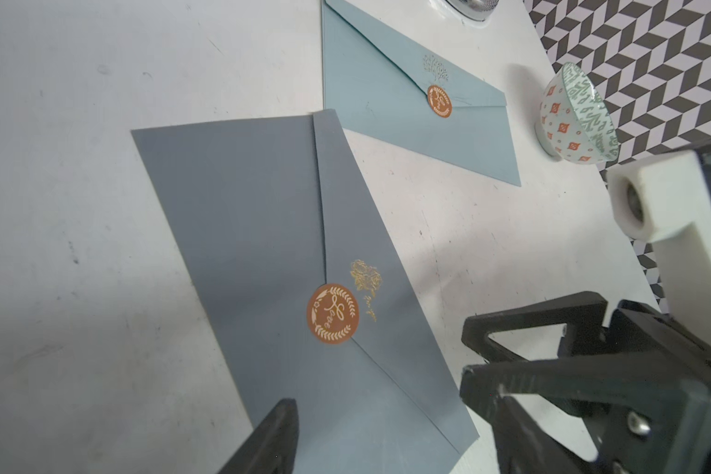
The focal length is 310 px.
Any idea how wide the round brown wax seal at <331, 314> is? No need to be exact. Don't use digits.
thirty millimetres

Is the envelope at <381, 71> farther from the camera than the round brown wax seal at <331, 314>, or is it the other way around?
the envelope

